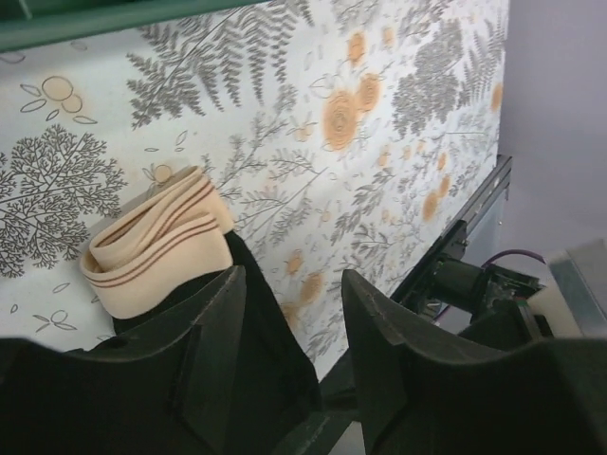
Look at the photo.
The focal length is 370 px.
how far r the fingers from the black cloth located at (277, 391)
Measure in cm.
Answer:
18.1
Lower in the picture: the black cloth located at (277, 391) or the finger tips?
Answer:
the black cloth located at (277, 391)
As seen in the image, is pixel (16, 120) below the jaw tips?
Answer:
no
